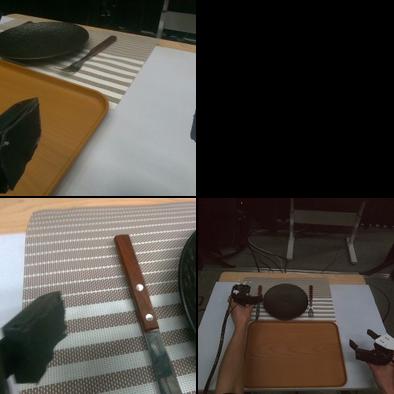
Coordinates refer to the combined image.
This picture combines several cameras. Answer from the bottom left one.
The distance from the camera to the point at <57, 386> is 5.0in.
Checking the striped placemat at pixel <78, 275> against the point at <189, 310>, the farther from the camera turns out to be the striped placemat at pixel <78, 275>.
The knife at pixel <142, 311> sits 5.4in from the camera.
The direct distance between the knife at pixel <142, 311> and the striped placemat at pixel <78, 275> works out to 2.7in.
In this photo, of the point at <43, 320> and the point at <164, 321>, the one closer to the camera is the point at <43, 320>.
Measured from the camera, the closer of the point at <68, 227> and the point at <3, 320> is the point at <3, 320>.
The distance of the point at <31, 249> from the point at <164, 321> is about 5.8in.
